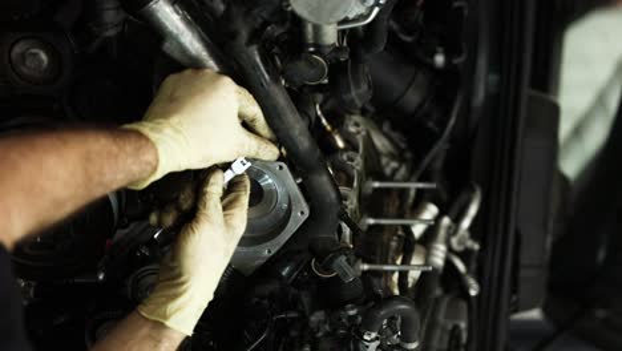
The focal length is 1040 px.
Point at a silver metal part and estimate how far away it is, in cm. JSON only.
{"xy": [269, 214], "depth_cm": 123.9}
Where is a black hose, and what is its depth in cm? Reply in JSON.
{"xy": [289, 136], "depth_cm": 116.5}
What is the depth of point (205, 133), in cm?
111.2
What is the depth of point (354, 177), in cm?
129.1
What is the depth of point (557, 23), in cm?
188.5
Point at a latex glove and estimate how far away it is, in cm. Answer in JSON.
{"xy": [200, 255], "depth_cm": 112.2}
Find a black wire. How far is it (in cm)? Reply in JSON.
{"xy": [440, 140], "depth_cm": 147.0}
